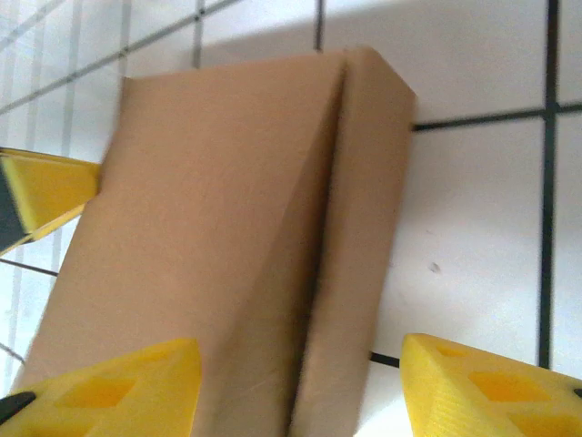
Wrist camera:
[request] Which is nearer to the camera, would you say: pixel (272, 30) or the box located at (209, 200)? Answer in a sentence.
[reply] Pretty sure it's the box located at (209, 200).
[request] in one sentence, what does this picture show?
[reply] a slightly blurry close-up of a brown cardboard box on white tiles, with yellow gripper fingers at the bottom edge.
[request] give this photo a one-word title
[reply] cardboard
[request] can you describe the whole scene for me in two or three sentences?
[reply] a plain brown cardboard box lies on a surface of white tiles with dark grout lines. yellow gripper fingers poke in at the bottom of the frame, and a yellow and black object sits at the left edge. the picture is a bit blurry.
